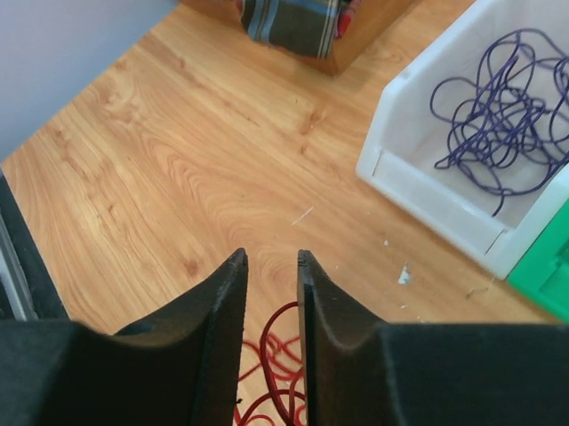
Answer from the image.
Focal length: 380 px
### Distance of pixel (497,244) from camera < 50 centimeters?
[1] Yes
[2] No
1

### what is distance of pixel (88,266) to the camera
[1] 61 centimeters
[2] 37 centimeters
2

### From the camera's point of view, which is nearer: pixel (286,346) or pixel (285,197)?
[1] pixel (286,346)
[2] pixel (285,197)
1

### Need to know how much deeper pixel (52,182) is than pixel (546,297).
[1] 12 centimeters
[2] 50 centimeters
[3] 25 centimeters
3

### what depth is pixel (381,161) at
[1] 51 centimeters
[2] 13 centimeters
[3] 26 centimeters
3

### Pixel (497,244) is how far from pixel (52,182)?
[1] 46 centimeters
[2] 66 centimeters
1

